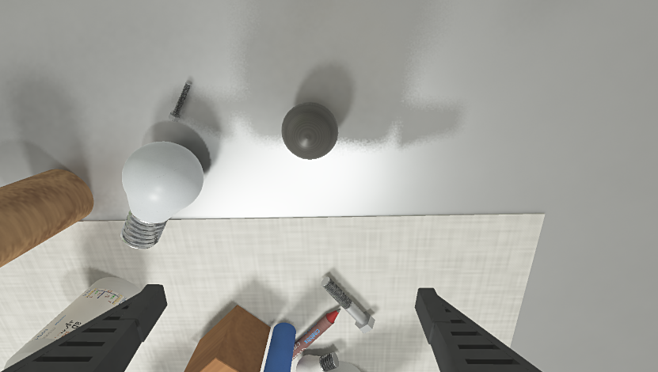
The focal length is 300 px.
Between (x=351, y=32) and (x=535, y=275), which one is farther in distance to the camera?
(x=535, y=275)

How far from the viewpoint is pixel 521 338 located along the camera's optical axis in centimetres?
28.9

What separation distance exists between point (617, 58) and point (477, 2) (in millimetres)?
103

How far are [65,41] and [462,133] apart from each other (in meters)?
0.28

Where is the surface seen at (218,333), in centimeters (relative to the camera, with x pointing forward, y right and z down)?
(26.1, -9.7, 13.0)

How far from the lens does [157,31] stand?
0.20 meters

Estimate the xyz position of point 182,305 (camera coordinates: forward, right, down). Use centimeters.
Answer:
(27.8, -13.7, 11.1)

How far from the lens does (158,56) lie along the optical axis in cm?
20.2

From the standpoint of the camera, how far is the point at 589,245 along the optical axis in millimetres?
250

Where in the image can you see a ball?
(309,130)

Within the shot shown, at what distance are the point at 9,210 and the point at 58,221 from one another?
31 mm

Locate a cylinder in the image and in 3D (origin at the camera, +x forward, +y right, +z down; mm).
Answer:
(280, 351), at (255, -41, 141)

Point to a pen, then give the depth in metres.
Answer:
(314, 332), 0.275 metres

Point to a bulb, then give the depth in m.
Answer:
(157, 189), 0.183 m

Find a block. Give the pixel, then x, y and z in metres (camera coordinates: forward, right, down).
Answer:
(231, 347), at (0.241, -0.079, 0.130)

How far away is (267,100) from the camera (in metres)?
0.21

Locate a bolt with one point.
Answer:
(349,305)

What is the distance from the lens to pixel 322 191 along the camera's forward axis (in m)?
0.24

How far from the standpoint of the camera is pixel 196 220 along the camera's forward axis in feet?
0.80

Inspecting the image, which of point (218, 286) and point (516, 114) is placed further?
point (218, 286)

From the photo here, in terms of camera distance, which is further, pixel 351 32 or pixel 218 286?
pixel 218 286

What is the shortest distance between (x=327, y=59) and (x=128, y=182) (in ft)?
0.49

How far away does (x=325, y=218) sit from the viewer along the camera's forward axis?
24.3 centimetres
